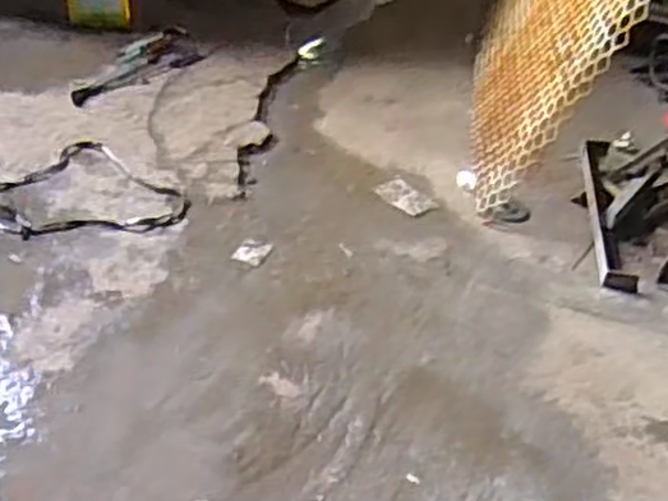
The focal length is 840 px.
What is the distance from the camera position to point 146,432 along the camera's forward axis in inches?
43.96

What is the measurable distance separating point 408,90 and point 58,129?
0.937 m

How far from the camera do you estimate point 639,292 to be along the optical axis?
155.4cm

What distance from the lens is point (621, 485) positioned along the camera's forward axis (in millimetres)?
1140

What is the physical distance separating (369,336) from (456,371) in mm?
147

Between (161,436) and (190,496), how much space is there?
0.104 m

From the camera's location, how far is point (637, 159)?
1957 millimetres

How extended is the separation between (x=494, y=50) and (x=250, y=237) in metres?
0.981

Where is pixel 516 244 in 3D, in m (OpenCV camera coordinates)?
(0.357, -0.011, 1.638)

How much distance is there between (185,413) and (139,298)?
0.925 feet

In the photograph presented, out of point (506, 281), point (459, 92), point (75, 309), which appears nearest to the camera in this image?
point (75, 309)

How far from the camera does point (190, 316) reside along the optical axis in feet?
4.320

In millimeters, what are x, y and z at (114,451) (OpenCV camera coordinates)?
(-282, 259, 1086)

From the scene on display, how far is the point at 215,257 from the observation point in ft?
4.789

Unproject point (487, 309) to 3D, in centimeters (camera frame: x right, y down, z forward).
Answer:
(26.0, 10.1, 142.4)

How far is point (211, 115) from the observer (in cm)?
193.6

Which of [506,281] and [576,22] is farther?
[576,22]

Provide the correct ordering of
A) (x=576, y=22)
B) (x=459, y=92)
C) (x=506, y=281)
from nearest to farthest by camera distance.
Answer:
(x=506, y=281) → (x=576, y=22) → (x=459, y=92)

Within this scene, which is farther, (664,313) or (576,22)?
(576,22)

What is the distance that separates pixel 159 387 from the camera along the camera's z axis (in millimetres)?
1180

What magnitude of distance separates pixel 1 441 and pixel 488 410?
667 millimetres

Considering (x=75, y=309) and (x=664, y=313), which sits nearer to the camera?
(x=75, y=309)

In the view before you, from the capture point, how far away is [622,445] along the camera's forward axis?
1.203m
